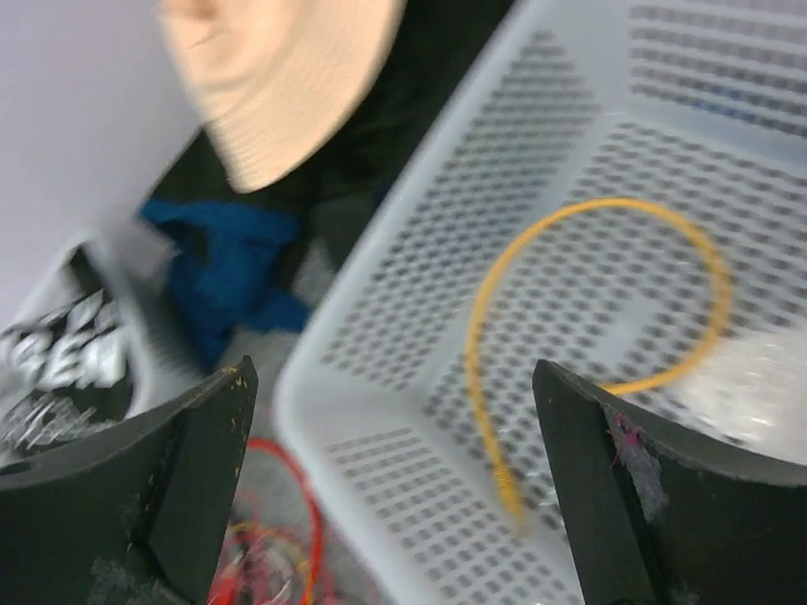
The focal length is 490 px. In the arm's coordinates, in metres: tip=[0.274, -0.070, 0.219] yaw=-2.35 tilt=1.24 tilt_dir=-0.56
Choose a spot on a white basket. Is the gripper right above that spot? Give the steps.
White basket: at (671, 103)
Going straight down, the gripper lands at: (565, 417)
Error right in the picture ≈ 0.092 m
Error up in the picture ≈ 0.192 m
Picture right, in the arm's axes = (cos(yaw), sin(yaw)) = (cos(-2.35), sin(-2.35)) = (-0.703, -0.711)
Picture up, in the arm's axes = (-sin(yaw), cos(yaw)) = (0.711, -0.703)
Move = error right × picture right + error up × picture up = 0.092 × (-0.703, -0.711) + 0.192 × (0.711, -0.703) = (0.072, -0.200) m
Goal = tip + move = (0.274, -0.070) + (0.072, -0.200) = (0.346, -0.270) m
Length of the move = √(0.072² + (-0.200)²) = 0.213 m
Lined up (within 0.02 m)? 0.213 ≥ 0.02, so no
